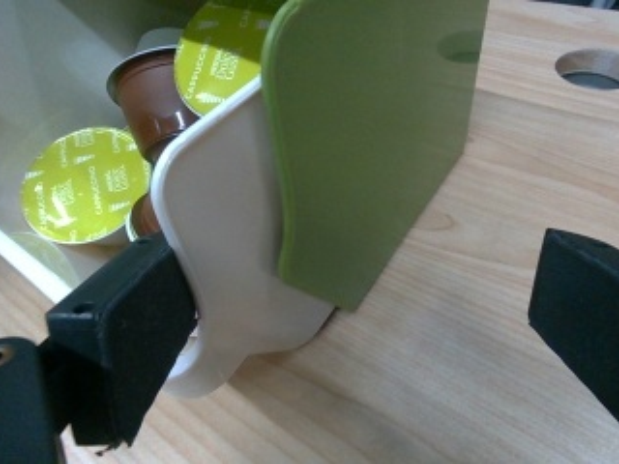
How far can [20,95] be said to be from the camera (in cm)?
16.6

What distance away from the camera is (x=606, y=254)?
7.7 centimetres

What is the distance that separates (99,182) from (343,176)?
100mm

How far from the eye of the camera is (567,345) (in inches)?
3.25

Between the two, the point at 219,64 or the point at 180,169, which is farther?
the point at 219,64

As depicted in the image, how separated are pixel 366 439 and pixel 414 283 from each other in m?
0.068

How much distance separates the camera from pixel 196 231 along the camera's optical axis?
0.077m

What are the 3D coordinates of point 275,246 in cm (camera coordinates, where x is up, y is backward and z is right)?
(-0.4, -10.8, -0.9)

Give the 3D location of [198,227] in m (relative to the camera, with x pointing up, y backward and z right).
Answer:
(0.001, -0.077, -0.020)

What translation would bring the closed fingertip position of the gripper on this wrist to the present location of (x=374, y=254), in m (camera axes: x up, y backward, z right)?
(-0.003, -0.059, 0.015)

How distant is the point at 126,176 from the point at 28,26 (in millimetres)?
68

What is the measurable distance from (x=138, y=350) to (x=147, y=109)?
0.105 meters

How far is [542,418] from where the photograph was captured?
5.60 inches

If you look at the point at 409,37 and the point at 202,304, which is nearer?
the point at 202,304

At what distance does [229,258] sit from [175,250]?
1.4 centimetres

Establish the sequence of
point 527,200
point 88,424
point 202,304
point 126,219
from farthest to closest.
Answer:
point 527,200 > point 126,219 > point 202,304 > point 88,424

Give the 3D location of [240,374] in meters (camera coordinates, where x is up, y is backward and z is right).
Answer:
(-0.057, -0.170, -0.028)

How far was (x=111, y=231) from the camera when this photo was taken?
0.517 ft

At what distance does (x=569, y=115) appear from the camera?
0.239 meters

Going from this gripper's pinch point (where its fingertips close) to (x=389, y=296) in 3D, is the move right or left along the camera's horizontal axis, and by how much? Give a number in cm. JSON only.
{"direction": "right", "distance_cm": 2.3}

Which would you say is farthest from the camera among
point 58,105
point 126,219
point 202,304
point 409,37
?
point 58,105

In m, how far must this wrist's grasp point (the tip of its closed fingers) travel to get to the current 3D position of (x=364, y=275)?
0.060

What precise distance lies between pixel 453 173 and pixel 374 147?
107mm

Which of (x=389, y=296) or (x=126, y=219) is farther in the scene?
(x=389, y=296)

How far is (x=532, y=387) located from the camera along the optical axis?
0.149 m

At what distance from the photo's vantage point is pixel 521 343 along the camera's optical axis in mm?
160

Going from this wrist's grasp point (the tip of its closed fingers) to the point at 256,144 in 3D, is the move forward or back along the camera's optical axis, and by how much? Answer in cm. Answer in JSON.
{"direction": "back", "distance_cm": 2.9}
